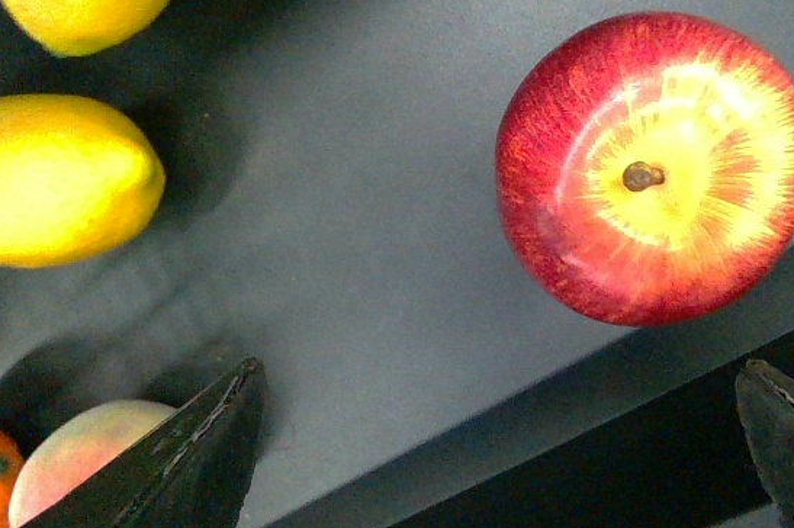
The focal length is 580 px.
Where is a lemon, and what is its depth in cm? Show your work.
Position in the image: (63, 180)
Edge pixels: (75, 96), (75, 260)
Size in pixels = 260 − 96 = 164 px
Real size ≈ 6.0 cm
Distance from the camera = focal length × real size / size in pixels = 580 × 6.0 / 164 = 21.2 cm
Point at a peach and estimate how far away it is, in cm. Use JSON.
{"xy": [73, 454], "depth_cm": 23.2}
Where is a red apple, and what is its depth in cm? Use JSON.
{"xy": [653, 164], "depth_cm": 12.1}
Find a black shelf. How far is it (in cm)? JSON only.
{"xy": [365, 231], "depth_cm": 23.7}
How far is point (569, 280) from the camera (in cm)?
13.5
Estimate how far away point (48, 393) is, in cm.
29.1
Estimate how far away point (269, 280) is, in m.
0.253
